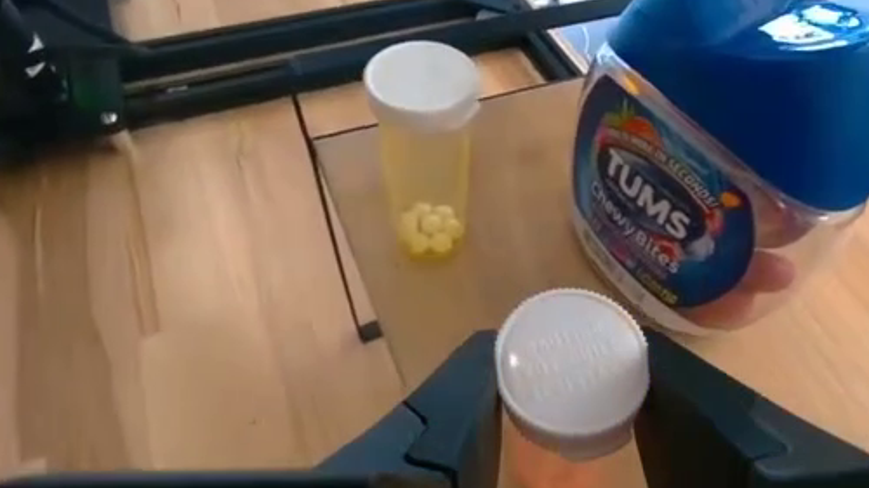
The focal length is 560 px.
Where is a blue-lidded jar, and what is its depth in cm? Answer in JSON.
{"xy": [730, 169], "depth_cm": 11.5}
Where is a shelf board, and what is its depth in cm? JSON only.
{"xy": [470, 290], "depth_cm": 17.0}
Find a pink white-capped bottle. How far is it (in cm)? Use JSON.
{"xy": [570, 377], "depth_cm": 8.8}
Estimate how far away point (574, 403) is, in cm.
8.6
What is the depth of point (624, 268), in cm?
15.9
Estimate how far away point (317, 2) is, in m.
0.495
